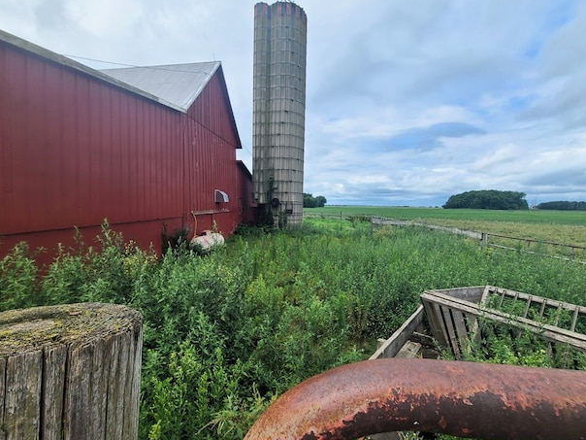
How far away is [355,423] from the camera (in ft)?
1.92

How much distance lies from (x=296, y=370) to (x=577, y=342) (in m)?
2.66

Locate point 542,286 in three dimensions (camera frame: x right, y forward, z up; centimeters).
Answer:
(422, 538, -111)

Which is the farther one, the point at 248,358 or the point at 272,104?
the point at 272,104

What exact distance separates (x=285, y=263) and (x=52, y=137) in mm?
4511

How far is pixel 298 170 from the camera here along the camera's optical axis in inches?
540

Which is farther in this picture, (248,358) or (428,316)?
(428,316)

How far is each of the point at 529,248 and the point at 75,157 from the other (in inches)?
459

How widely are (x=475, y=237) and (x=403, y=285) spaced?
7527 mm

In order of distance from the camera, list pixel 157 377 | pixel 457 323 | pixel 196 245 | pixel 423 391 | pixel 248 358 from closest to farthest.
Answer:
pixel 423 391 < pixel 157 377 < pixel 248 358 < pixel 457 323 < pixel 196 245

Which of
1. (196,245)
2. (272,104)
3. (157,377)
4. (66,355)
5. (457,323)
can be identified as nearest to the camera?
(66,355)

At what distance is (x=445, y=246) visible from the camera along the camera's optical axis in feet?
29.3

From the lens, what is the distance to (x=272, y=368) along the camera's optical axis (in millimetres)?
3009

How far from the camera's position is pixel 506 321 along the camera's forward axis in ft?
10.9

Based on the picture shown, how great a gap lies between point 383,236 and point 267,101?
7.38m

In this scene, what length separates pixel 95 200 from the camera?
539 cm

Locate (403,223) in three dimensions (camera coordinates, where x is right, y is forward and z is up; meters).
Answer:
(5.40, 15.46, -0.18)

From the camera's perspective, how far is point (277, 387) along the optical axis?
2607mm

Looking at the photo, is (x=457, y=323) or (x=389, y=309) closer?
(x=457, y=323)

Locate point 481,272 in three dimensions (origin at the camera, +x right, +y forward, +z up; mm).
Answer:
(3431, 5769, -948)

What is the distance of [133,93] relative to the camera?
6.23 metres

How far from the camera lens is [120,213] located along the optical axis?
237 inches

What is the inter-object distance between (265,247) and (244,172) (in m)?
6.42
